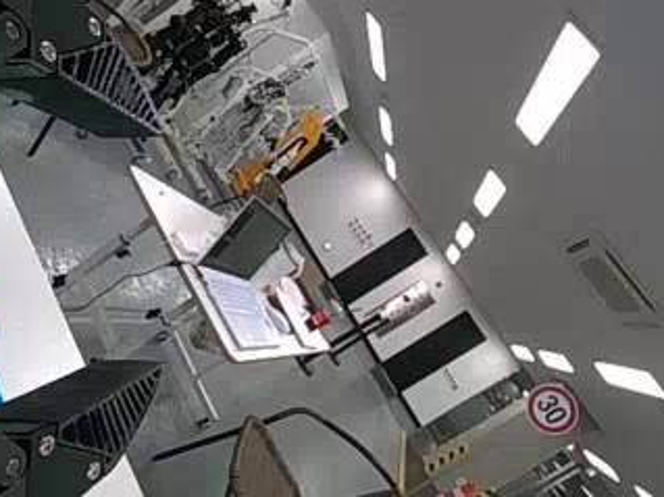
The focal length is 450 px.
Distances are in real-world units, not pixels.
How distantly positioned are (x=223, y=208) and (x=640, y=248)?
3.912 metres

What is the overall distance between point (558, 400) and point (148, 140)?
4.514m

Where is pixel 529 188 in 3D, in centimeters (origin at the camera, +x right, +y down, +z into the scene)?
(188.2, -57.7, 433.3)

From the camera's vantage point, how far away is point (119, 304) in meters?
2.156

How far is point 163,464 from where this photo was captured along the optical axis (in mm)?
1729

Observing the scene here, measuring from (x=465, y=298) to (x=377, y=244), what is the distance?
217.2 cm

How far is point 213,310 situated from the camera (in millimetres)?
1084

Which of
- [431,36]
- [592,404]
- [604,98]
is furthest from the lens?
[592,404]

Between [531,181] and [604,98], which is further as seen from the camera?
[531,181]

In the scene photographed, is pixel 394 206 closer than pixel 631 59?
No

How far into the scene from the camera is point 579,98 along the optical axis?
2.903 m

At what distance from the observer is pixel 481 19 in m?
3.355

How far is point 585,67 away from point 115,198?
9.412ft

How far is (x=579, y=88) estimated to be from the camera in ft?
9.356

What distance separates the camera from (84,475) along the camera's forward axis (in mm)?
125

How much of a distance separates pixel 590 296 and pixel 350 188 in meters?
4.925

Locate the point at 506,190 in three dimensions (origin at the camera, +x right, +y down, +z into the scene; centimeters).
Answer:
(187.0, -62.6, 487.0)

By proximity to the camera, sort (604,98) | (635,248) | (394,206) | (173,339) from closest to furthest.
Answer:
(173,339), (604,98), (635,248), (394,206)

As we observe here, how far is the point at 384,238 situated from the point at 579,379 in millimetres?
4020

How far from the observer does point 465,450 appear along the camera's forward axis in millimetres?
7440

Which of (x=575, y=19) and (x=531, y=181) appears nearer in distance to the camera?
(x=575, y=19)

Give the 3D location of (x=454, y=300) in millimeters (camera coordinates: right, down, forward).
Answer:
(2492, 1058, 9257)

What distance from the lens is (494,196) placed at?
5.184m
